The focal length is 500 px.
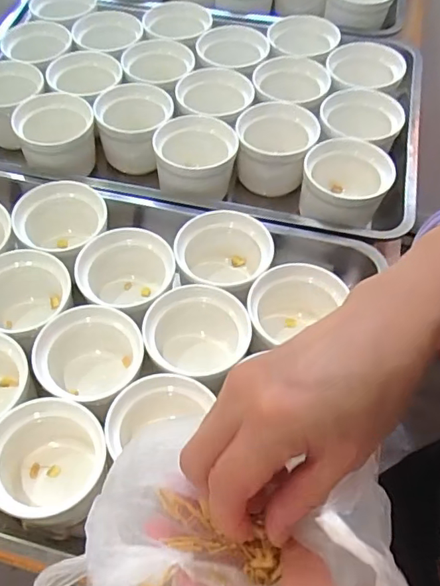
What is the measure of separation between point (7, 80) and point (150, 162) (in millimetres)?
225

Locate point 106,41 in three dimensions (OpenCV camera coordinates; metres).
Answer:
(-0.165, -0.355, 0.749)

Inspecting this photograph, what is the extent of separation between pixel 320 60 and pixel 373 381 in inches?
24.44

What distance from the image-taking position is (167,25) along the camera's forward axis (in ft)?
2.48

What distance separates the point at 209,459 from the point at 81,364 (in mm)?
311

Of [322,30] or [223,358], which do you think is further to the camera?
[322,30]

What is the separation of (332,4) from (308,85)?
0.19 metres

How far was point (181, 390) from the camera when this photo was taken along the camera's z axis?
0.43 metres

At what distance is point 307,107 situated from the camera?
653 mm

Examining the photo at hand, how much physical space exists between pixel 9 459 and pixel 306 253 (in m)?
0.37

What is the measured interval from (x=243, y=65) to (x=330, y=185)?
0.20 m

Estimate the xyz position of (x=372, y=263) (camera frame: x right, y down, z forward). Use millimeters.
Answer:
(159, -28, 550)

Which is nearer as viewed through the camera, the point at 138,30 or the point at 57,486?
the point at 57,486

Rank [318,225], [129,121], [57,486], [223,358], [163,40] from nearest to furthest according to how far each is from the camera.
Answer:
[57,486]
[223,358]
[318,225]
[129,121]
[163,40]

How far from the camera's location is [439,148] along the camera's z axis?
1.29 m

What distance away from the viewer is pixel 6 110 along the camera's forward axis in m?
0.63

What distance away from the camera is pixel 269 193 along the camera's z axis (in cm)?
64.6

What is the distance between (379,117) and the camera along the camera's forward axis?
690mm

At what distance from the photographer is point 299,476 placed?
21.2cm

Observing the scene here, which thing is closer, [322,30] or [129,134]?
[129,134]

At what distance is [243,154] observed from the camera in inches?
24.62

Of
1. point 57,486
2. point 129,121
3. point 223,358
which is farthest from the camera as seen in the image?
point 129,121

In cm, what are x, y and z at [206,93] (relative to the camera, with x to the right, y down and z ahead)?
(-2.1, -25.0, 67.2)
